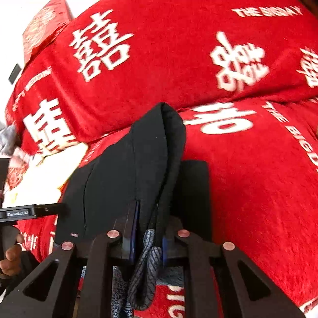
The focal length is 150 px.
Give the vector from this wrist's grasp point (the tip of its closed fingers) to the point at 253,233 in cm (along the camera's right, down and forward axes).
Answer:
(13.3, 5.0, 2.0)

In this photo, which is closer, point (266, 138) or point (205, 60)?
point (266, 138)

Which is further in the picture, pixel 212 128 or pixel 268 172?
pixel 212 128

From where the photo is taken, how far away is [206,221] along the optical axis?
16.2 cm

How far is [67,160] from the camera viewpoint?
55.1 centimetres

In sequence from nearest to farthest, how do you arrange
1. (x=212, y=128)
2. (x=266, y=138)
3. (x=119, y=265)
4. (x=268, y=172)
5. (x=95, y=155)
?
(x=119, y=265) → (x=268, y=172) → (x=266, y=138) → (x=212, y=128) → (x=95, y=155)

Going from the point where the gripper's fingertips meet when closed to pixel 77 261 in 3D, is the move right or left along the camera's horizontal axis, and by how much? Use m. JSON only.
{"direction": "left", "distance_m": 0.033}

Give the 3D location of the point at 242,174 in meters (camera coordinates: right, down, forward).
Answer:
(0.133, 0.024, 0.212)

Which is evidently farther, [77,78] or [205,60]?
[77,78]

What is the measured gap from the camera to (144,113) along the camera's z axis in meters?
0.480

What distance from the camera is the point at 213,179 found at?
230 millimetres

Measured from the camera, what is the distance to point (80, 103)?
1.635 ft

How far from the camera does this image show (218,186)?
216 millimetres

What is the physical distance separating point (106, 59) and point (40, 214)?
473 mm

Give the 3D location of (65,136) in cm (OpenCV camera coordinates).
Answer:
(-44.2, -11.4, 61.4)

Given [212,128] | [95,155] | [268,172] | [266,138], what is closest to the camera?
[268,172]

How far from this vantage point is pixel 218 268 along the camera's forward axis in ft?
0.192

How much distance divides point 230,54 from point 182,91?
0.188 meters

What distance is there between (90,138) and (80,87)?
0.226 meters

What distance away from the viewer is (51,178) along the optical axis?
505 mm

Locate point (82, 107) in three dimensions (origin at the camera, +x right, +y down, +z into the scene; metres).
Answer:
(-0.293, -0.204, 0.508)

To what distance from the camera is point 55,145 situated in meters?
0.648

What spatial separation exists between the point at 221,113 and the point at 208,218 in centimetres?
30.3

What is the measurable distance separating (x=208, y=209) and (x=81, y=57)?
60.1 centimetres

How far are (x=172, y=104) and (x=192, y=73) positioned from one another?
120mm

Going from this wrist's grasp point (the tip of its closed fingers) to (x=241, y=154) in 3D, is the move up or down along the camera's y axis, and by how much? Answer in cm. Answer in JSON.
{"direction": "up", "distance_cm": 5.3}

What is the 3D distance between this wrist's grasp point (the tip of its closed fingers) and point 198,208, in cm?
7.6
